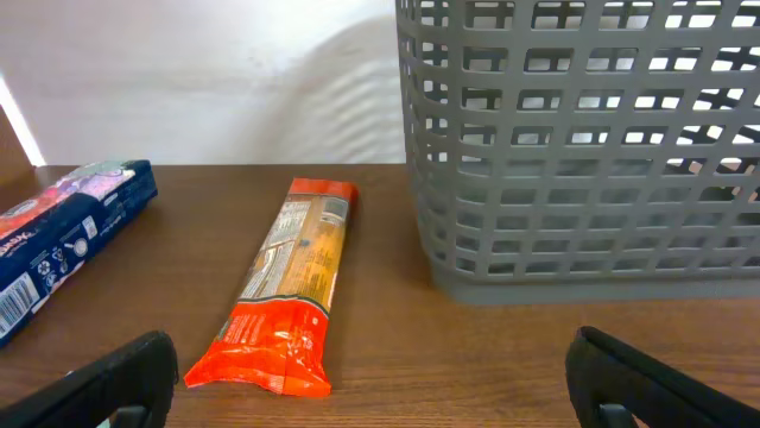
Determine if the orange packet at <267, 346> is positioned left of the end effector. Return a boolean. -> true
Project the fingertip-to-orange packet at <267, 346> vector onto the approach axis: how long is it in centimeters? Just the number. -> 12.7
